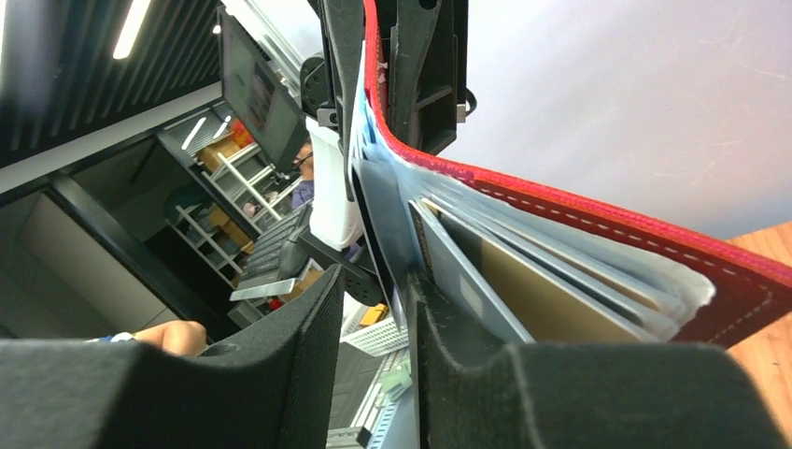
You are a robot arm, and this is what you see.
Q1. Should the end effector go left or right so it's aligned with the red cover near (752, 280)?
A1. right

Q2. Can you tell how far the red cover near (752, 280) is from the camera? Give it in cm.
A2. ~7.8 centimeters

